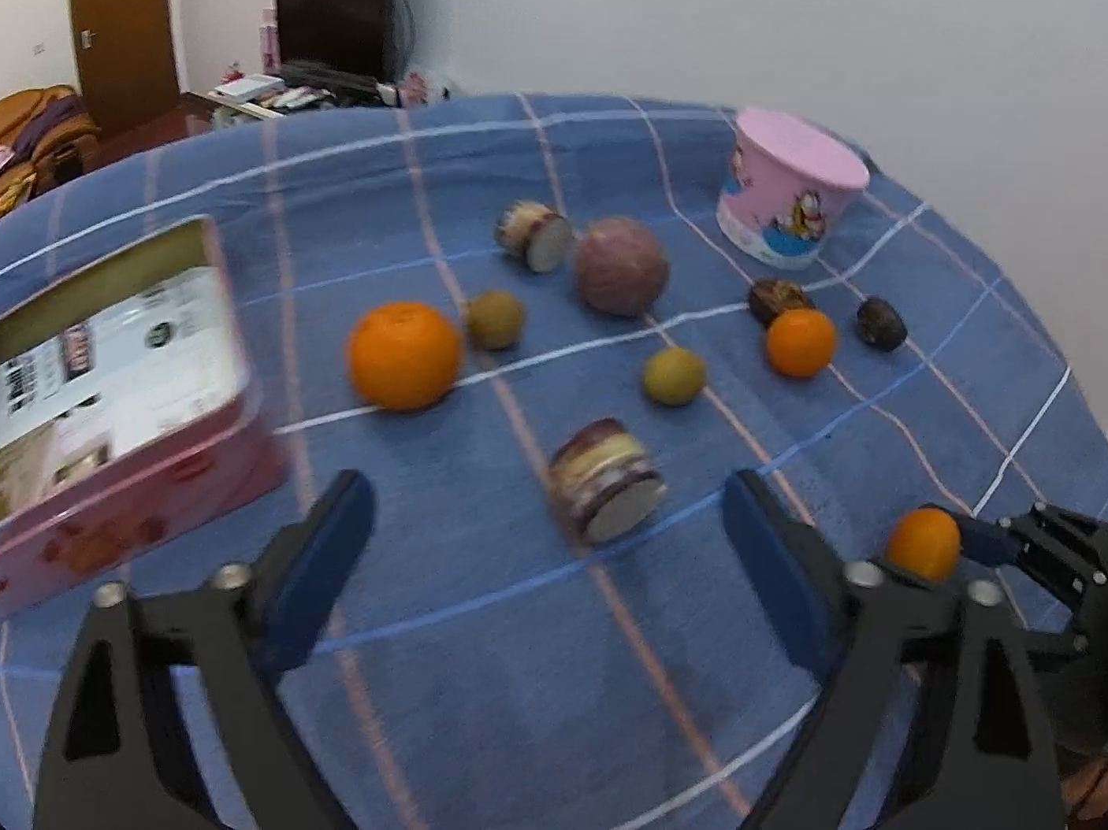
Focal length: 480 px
distance from camera to the pink cartoon cup? Give it in mm. A rough figure will do. Answer in a sentence.
Answer:
The pink cartoon cup sits about 262 mm away.
distance from camera to the purple round fruit? Give it in mm. A rough figure will do. Answer in a sentence.
Answer:
The purple round fruit sits about 221 mm away.
distance from camera to the blue checked cloth? Give it in mm. A rough figure will do. Answer in a sentence.
Answer:
The blue checked cloth sits about 122 mm away.
how wide the purple round fruit is? Give it in mm. A rough figure will do. Answer in a sentence.
Answer:
It measures about 45 mm.
